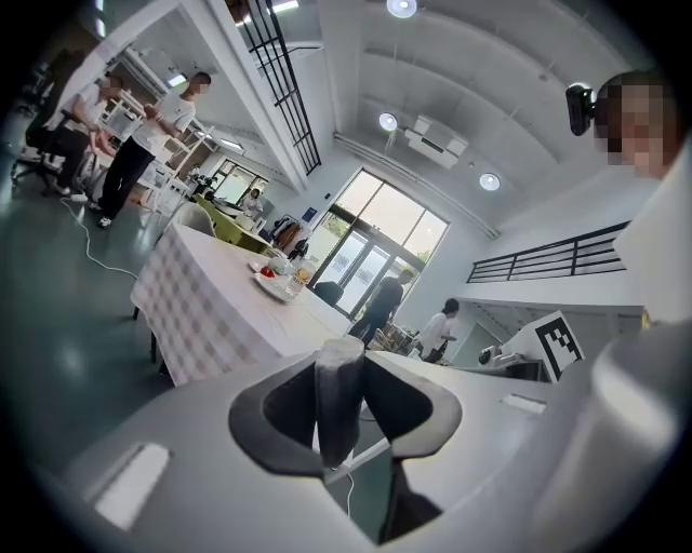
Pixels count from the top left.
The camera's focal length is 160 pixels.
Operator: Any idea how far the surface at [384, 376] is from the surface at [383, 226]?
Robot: 5.00 m.
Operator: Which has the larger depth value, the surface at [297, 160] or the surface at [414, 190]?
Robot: The surface at [414, 190].
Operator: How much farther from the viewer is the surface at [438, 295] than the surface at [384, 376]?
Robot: 4.22 m.
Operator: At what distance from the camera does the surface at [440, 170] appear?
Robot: 3.98 m.
